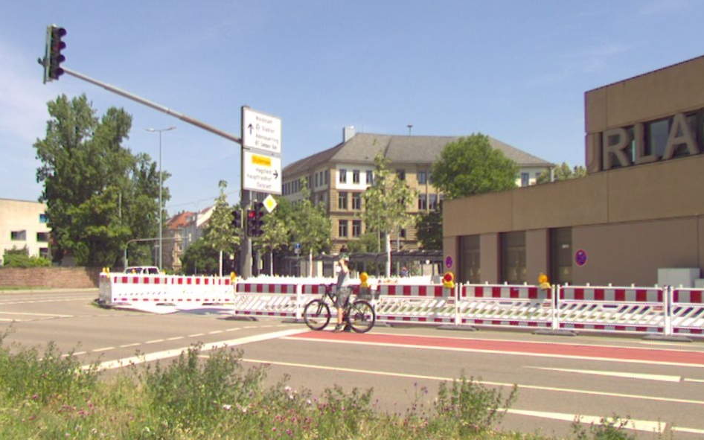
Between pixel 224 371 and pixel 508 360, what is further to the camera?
pixel 508 360

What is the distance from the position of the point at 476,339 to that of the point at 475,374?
5276 millimetres

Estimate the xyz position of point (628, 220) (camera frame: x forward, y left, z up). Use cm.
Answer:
(2623, -896, -3)

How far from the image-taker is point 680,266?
963 inches

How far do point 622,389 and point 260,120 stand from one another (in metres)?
15.3

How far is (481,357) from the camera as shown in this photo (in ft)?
40.9

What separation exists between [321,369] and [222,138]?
11806 millimetres

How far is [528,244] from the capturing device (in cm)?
3075

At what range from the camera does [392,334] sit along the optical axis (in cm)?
1679

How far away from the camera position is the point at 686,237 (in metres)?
24.3

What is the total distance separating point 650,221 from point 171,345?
58.1 ft

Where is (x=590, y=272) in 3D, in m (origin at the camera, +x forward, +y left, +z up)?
(27.74, -8.24, -1.82)

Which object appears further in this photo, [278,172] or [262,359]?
[278,172]

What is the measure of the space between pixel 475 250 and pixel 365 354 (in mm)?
22439

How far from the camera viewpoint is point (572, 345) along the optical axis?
14422 mm

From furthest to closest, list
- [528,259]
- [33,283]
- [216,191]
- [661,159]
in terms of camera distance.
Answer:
[33,283] > [216,191] > [528,259] > [661,159]

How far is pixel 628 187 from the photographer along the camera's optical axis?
26332 mm

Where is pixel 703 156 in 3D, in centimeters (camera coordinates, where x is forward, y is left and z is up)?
(2388, -1021, 177)

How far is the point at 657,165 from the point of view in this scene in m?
25.4

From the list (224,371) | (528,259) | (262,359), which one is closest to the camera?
(224,371)

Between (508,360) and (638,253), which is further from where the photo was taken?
(638,253)

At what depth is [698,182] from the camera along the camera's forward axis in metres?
24.0

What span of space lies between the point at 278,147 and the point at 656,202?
12118mm
